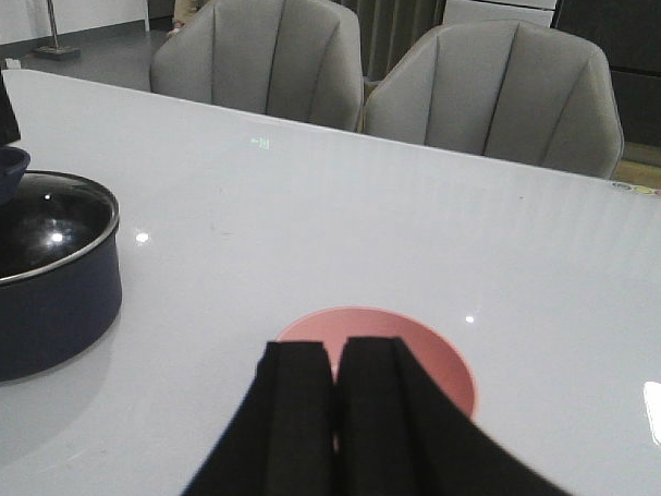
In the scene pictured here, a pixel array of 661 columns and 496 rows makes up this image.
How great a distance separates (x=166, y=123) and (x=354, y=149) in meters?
0.31

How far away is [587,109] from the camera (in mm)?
979

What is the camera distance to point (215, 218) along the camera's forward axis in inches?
24.37

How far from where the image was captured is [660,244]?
655mm

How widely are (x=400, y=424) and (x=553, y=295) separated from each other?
1.655 ft

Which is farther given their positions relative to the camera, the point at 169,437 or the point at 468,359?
the point at 468,359

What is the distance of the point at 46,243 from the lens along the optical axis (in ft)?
1.36

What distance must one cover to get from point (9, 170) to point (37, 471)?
7.78 inches

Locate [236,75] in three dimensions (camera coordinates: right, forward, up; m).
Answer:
(-0.214, 1.216, 0.393)

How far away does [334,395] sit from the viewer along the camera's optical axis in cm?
9.3

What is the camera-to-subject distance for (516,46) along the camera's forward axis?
1080 mm

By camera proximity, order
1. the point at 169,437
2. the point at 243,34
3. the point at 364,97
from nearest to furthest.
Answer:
the point at 169,437 < the point at 364,97 < the point at 243,34

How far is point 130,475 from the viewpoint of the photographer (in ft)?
1.09

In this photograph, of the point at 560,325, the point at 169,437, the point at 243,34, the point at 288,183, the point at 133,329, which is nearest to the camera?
the point at 169,437

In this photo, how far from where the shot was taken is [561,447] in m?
0.38

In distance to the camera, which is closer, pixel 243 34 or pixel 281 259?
pixel 281 259

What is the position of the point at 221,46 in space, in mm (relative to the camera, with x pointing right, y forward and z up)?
(-245, 1195, 453)

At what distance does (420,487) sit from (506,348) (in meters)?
0.42

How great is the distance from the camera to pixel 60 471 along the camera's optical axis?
0.33m

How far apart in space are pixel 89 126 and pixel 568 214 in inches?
28.07

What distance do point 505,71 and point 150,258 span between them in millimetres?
854

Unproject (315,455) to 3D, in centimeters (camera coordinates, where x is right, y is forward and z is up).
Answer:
(-0.2, 7.6, -2.9)

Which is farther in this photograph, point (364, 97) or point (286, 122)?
point (364, 97)
